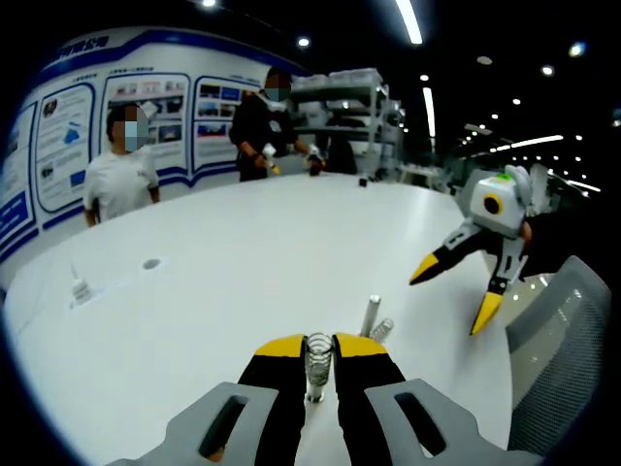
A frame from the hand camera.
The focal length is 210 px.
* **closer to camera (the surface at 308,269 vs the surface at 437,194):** the surface at 308,269
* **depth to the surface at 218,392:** 5 cm
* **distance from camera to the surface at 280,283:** 30 cm
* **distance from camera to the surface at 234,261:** 35 cm
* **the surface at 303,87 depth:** 220 cm
